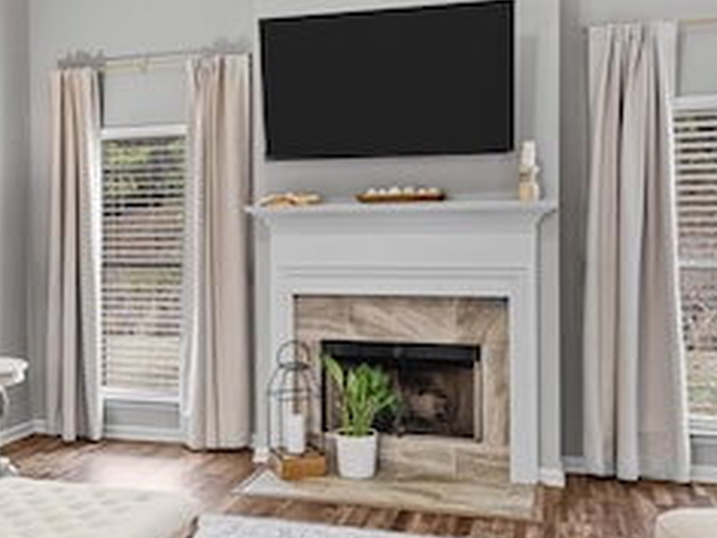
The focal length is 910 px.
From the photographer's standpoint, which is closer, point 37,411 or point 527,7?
point 527,7

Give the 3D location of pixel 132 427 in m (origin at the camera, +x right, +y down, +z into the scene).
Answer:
(-1.50, 1.03, 5.86)

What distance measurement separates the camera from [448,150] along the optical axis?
193 inches

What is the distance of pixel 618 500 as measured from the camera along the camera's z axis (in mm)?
4727

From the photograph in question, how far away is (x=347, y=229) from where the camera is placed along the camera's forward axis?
5031 millimetres

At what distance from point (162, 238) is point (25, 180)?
108cm

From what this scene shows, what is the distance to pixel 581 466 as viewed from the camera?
17.0 ft

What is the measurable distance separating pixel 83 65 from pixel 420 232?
103 inches

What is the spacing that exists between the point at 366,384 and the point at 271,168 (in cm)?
136

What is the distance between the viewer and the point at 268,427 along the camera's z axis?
5.28 meters

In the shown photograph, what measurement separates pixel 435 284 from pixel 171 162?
6.37 ft

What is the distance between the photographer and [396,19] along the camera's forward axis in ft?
16.2

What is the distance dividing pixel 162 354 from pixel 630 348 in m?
2.82

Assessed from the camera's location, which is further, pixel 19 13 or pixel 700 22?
pixel 19 13

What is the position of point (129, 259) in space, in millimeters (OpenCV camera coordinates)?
(-1514, -63, 5829)

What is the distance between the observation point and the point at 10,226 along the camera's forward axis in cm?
581

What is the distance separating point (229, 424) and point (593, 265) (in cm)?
232

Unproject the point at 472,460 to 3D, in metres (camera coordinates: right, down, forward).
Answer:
(0.59, 1.03, 5.00)

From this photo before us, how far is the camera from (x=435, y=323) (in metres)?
5.02

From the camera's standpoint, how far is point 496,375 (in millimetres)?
4978
